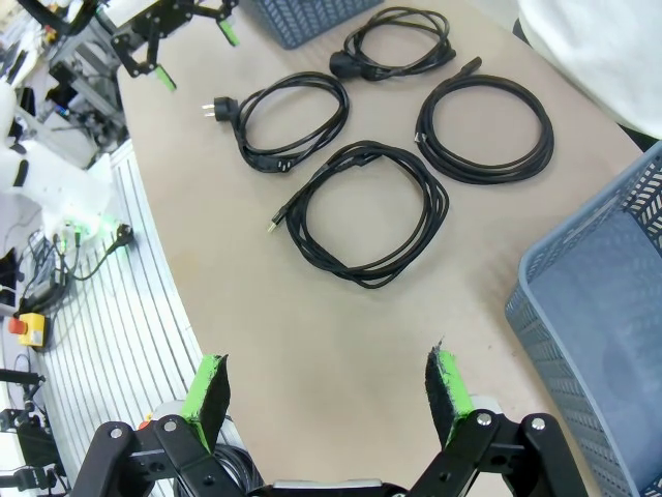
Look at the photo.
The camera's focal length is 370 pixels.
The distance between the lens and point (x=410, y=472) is 0.320 m.
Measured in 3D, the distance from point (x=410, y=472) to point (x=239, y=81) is 0.587 m.
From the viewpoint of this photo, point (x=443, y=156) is 0.400 m away.
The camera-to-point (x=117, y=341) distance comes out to 0.630 m.
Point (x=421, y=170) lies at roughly 0.388 m from the camera.
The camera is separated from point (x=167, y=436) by 0.083 m.
